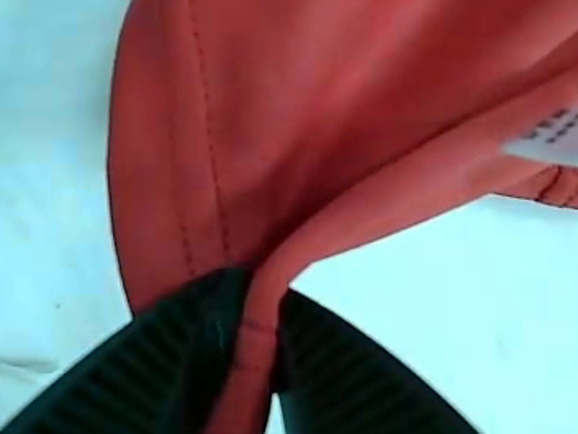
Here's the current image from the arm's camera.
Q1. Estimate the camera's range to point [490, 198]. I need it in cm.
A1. 19.2 cm, roughly.

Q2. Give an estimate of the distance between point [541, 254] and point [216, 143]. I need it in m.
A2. I'd say 0.100 m.

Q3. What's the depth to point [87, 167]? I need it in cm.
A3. 18.9 cm from the camera.

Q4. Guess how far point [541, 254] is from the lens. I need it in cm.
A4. Somewhere near 20.0 cm.

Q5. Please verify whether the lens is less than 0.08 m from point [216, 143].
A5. no

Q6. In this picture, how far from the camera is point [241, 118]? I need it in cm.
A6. 14.7 cm, roughly.

